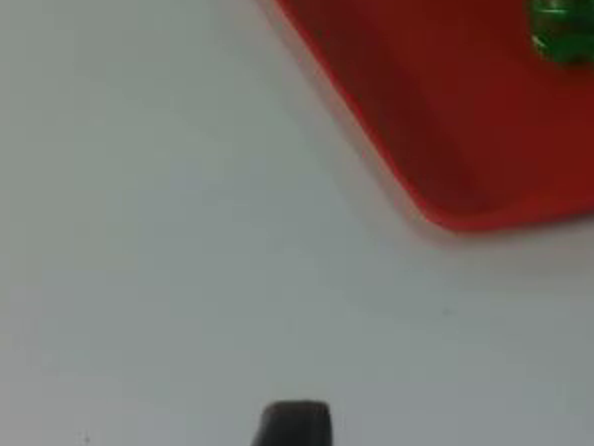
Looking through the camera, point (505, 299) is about 47.0 centimetres away.
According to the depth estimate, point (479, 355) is 45.7 centimetres from the camera.
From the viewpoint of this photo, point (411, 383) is 45.3 centimetres away.
